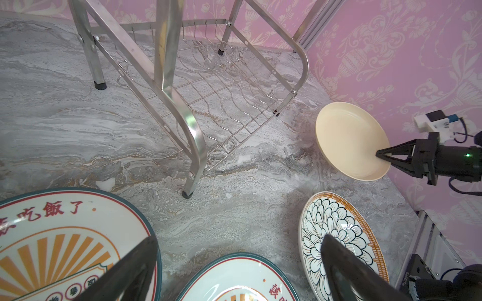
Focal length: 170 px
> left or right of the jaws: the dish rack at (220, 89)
left
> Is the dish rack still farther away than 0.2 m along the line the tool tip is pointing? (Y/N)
Y
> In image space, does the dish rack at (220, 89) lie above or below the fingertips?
above
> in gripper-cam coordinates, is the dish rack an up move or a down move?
up
